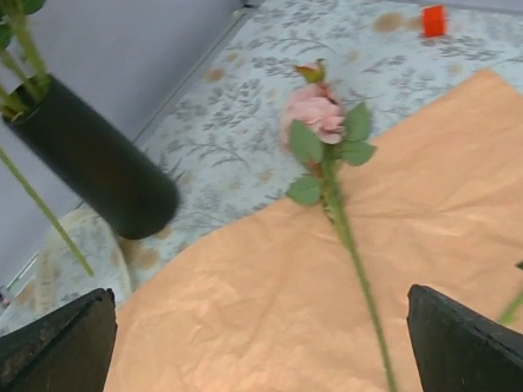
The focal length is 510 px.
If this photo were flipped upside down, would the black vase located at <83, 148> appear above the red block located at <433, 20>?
Yes

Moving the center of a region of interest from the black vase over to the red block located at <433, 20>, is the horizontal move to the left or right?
Right

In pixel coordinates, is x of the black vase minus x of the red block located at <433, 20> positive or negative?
Negative

